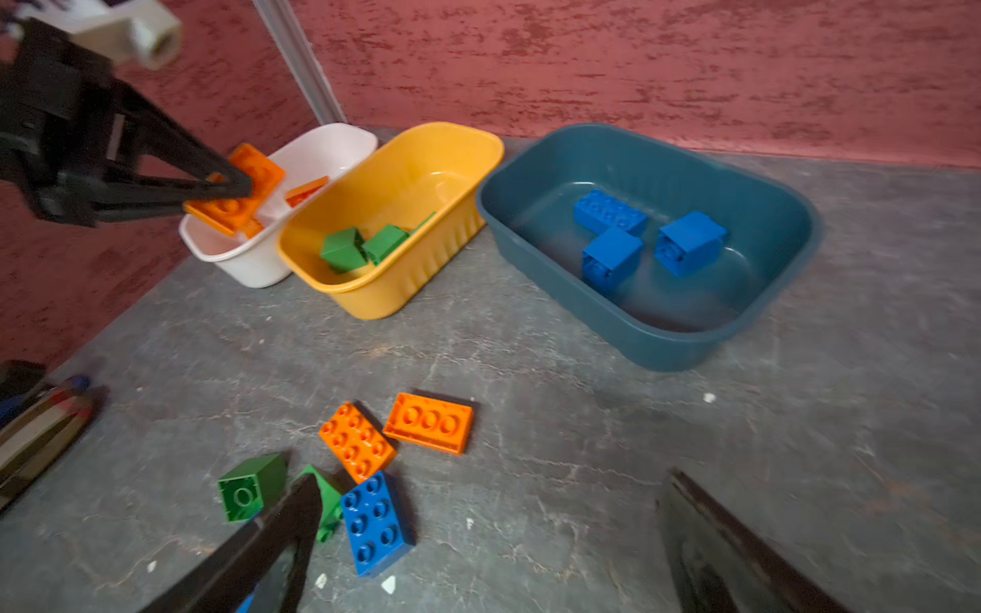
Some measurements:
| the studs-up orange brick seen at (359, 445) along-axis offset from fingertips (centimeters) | 12.9 |
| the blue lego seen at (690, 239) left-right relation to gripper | right |
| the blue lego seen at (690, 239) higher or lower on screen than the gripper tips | higher |
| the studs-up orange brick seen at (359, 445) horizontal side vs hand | left |
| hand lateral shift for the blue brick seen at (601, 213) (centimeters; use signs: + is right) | +11.8 |
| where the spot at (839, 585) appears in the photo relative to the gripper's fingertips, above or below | below |
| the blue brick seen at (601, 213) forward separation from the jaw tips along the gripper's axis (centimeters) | 27.2 |
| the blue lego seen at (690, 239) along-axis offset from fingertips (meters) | 0.206 |
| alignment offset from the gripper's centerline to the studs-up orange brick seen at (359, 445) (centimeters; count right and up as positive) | (-9.4, -12.9) |
